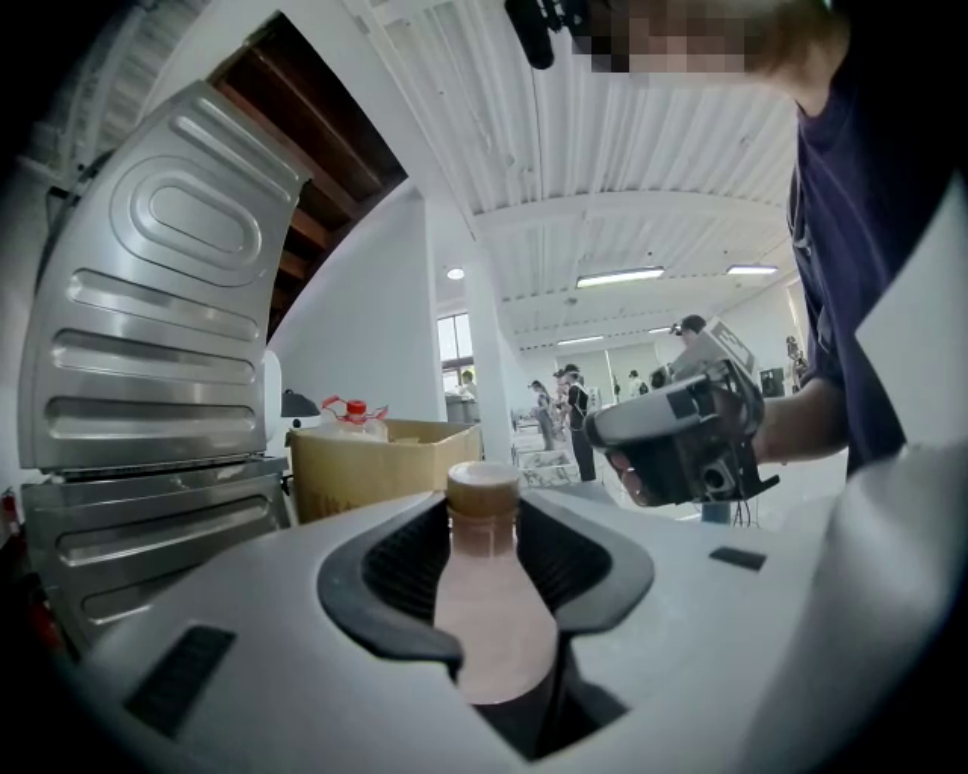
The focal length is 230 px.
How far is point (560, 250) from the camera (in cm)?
244.0
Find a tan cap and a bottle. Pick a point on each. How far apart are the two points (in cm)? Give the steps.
Tan cap: pixel (481, 490), depth ≈ 9.6 cm
Bottle: pixel (354, 425), depth ≈ 65.7 cm
Offset in the image plane ≈ 41.2 cm
Depth offset = 65.7 − 9.6 = 56.1 cm
Straight-line distance = √(offset in the image plane² + depth offset²) = √(41.2² + 56.1²) = 69.6 cm
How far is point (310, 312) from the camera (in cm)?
144.4
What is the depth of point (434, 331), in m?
1.23
